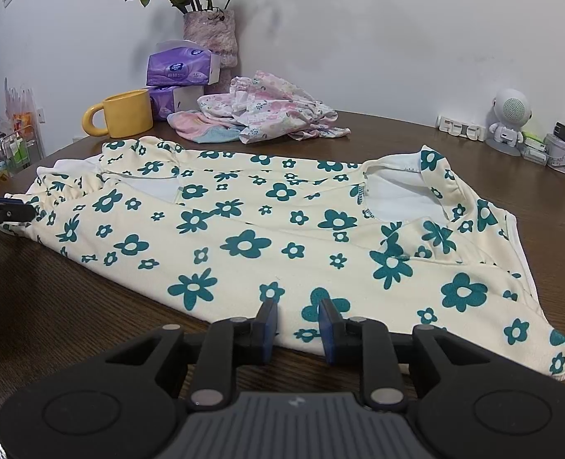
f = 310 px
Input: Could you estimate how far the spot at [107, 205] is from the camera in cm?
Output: 24.9 centimeters
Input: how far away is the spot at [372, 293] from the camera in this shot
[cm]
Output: 17.5 centimeters
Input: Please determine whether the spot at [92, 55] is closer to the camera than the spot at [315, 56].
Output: Nope
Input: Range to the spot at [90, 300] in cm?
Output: 17.9 centimeters
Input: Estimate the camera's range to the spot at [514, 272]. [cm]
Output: 17.1 centimeters
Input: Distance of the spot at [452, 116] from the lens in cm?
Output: 56.5 centimeters
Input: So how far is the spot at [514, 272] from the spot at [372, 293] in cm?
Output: 11.0 centimeters
